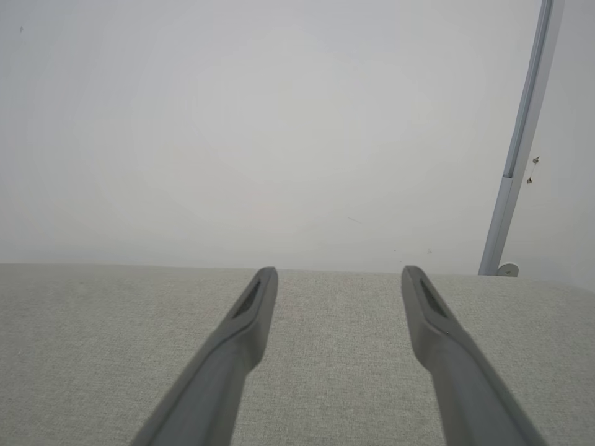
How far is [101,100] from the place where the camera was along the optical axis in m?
0.483

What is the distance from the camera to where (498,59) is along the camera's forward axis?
0.401 m

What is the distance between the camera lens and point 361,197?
0.497 metres

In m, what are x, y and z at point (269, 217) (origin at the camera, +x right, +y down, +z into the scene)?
(-0.047, -0.009, 0.528)

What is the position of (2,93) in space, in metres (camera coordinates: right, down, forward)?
(-0.455, -0.200, 0.497)

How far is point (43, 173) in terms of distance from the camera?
1.802ft

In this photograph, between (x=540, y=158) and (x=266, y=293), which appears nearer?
(x=266, y=293)

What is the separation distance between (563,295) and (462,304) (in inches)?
5.45

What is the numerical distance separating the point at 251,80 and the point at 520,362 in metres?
0.468

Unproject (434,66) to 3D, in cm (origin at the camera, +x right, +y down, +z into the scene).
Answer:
(19.4, -22.3, 41.3)

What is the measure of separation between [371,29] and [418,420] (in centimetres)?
45.2

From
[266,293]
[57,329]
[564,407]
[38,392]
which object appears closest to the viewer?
[266,293]

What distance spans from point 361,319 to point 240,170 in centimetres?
30.4

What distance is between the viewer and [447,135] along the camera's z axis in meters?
0.447

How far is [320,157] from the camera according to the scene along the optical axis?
47.9 cm

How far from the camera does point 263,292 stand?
0.322 feet

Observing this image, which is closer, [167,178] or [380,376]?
[380,376]

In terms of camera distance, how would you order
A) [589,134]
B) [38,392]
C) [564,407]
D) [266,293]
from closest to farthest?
[266,293], [564,407], [38,392], [589,134]

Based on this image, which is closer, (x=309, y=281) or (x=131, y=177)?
(x=309, y=281)

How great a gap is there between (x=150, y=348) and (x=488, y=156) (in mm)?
520

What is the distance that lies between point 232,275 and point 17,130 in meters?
0.435

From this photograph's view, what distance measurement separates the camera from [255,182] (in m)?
0.506

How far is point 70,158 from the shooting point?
0.530 metres
